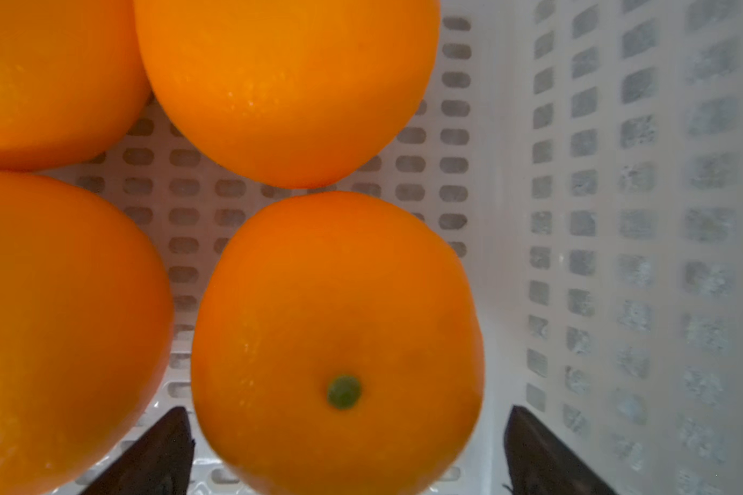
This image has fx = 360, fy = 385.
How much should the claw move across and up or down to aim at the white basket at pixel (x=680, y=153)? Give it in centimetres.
right 7.1 cm, up 6.5 cm
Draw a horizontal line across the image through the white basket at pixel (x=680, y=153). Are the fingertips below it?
yes
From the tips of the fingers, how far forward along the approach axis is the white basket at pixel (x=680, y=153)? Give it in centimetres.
approx. 1.2 cm
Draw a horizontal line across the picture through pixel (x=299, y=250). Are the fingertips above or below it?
below
